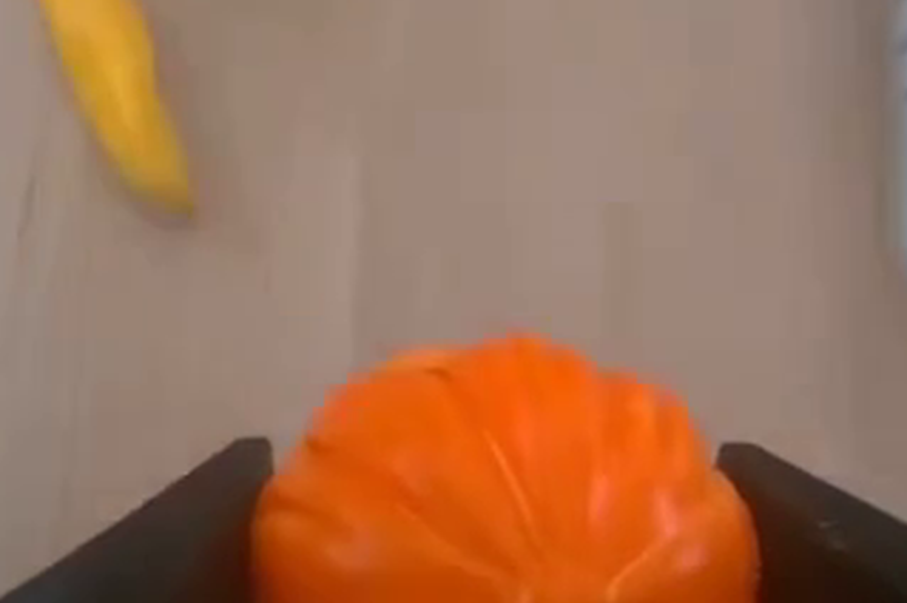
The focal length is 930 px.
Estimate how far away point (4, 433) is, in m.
0.158
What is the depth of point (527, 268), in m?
0.174
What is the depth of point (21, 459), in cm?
15.7
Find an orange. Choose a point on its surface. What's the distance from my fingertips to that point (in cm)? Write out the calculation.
Where the fingertips would meet: pixel (501, 502), depth ≈ 10.9 cm
Orange: pixel (507, 584), depth ≈ 8.1 cm
Forward = object depth - fingertip depth = 8.1 - 10.9 = -2.8 cm
Right of the fingertips ≈ -0.2 cm
Down from the fingertips ≈ 0.2 cm
Distance = √(forward² + right² + down²) = √((-2.8)² + (-0.2)² + 0.2²) = 2.8 cm
